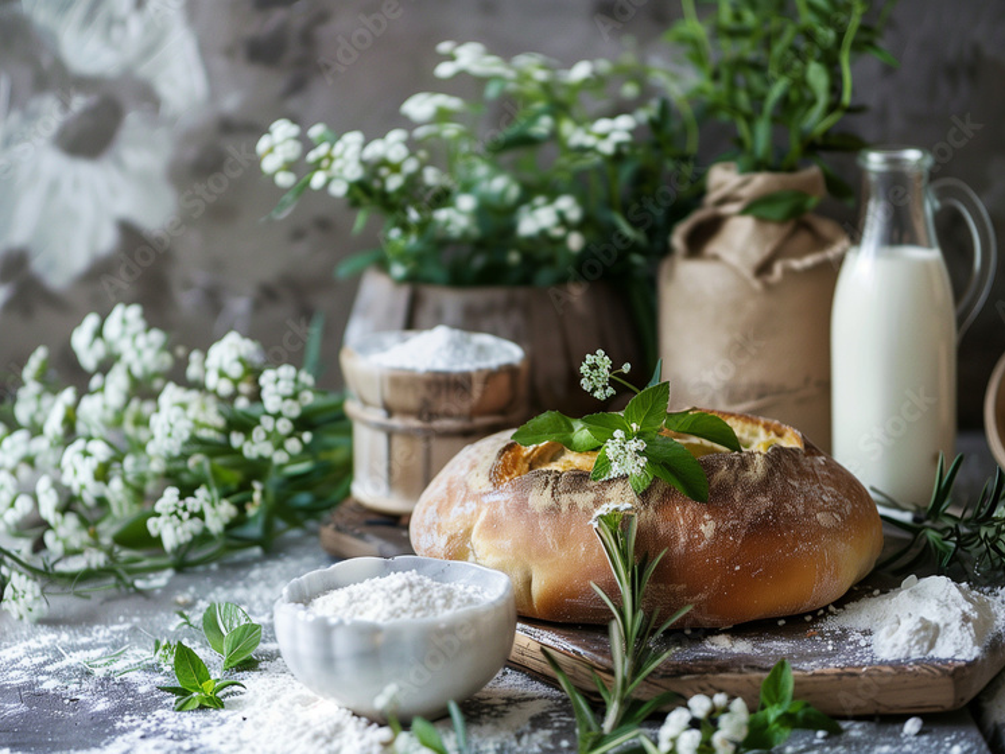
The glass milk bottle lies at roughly 96.3 centimeters from the camera.
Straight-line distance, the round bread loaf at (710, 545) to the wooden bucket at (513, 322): 29.9 centimeters.
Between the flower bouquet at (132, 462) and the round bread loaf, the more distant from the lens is the flower bouquet.
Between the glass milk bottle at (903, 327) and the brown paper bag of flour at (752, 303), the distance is 10.0 centimeters.
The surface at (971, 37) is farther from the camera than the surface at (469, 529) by 30.7 centimeters.
